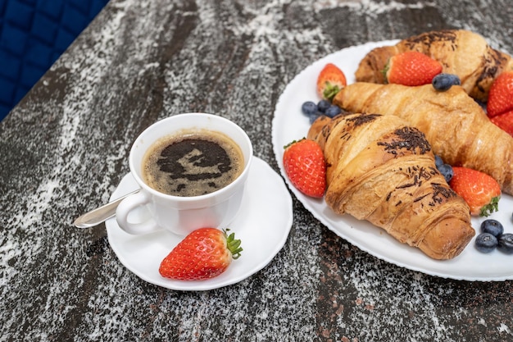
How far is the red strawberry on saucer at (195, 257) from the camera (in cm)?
42.3
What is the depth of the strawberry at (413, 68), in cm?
56.6
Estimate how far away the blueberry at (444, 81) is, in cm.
53.0
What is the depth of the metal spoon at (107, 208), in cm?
45.9
